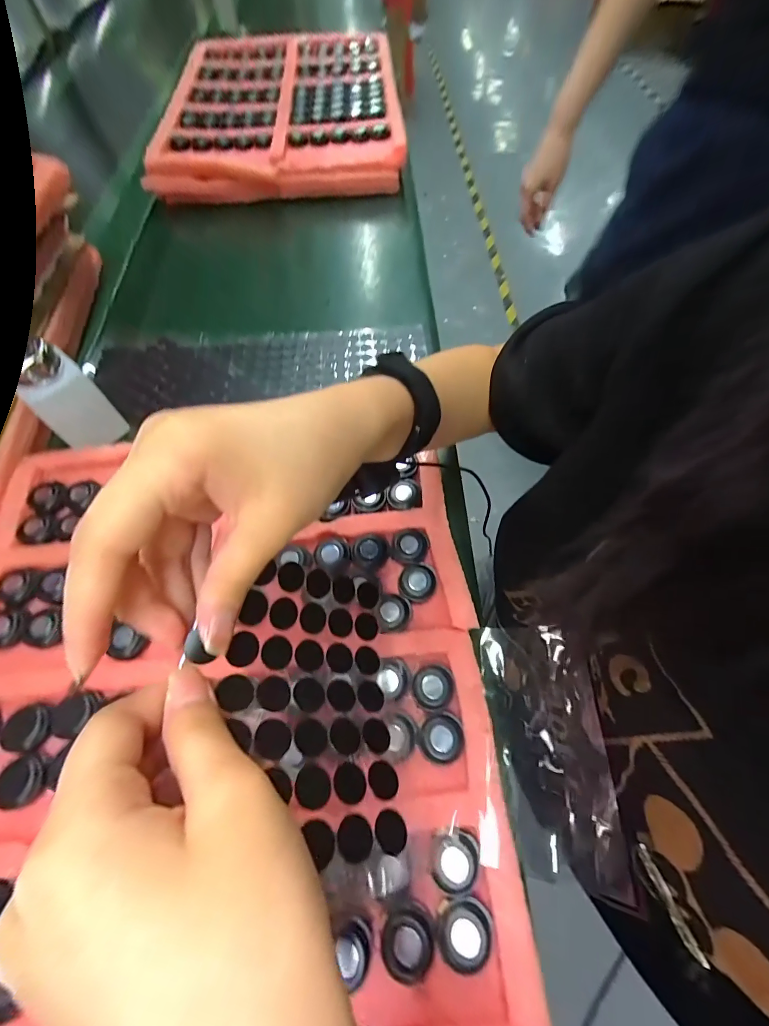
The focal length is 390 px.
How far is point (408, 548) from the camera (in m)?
0.31
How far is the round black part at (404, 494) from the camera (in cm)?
33.2
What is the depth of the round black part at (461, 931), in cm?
21.1
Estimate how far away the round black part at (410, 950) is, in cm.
20.9
